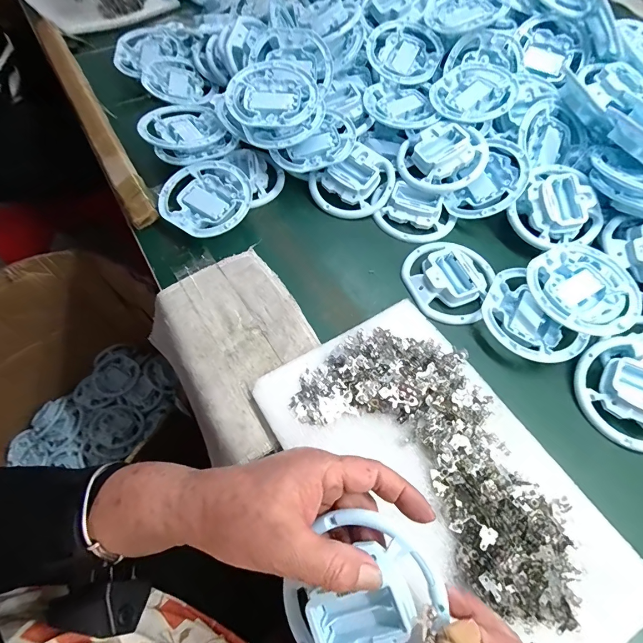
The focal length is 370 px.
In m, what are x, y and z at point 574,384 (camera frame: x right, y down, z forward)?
(0.245, 0.061, 0.355)

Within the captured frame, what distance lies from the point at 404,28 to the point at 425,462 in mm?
586

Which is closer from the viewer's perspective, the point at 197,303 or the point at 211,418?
the point at 211,418

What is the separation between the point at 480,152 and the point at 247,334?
0.350 meters

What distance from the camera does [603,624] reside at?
264 mm

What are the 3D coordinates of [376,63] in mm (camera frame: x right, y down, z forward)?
(77, -362, 516)

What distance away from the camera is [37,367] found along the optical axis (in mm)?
808

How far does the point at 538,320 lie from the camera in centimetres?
37.5

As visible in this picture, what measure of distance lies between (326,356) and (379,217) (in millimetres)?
201

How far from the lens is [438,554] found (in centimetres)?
27.9

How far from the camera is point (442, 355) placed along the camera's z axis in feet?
1.125

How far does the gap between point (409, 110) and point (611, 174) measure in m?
0.253

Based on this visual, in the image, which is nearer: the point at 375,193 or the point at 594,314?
the point at 594,314

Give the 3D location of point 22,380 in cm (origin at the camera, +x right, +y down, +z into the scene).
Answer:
(-65.6, 13.0, 80.6)

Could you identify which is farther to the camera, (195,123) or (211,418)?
(195,123)

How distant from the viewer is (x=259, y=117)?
43.4 centimetres

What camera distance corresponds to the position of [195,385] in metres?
0.346

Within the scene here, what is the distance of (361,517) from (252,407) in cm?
13.3

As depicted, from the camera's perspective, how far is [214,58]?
556 mm

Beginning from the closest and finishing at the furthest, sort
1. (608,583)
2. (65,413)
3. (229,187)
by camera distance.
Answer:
(608,583) < (229,187) < (65,413)

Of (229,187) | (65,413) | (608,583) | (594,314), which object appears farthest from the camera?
(65,413)

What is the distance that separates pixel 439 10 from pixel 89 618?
0.771 metres

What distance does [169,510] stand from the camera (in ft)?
0.750
